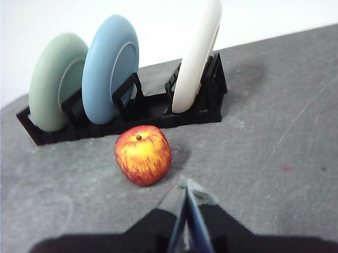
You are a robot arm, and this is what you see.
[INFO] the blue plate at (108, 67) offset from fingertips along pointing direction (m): 0.30
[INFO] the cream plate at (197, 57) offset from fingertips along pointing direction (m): 0.24
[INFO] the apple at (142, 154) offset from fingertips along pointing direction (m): 0.16
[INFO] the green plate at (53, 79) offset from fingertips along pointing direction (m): 0.32
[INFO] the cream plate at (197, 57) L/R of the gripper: right
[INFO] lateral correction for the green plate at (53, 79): left
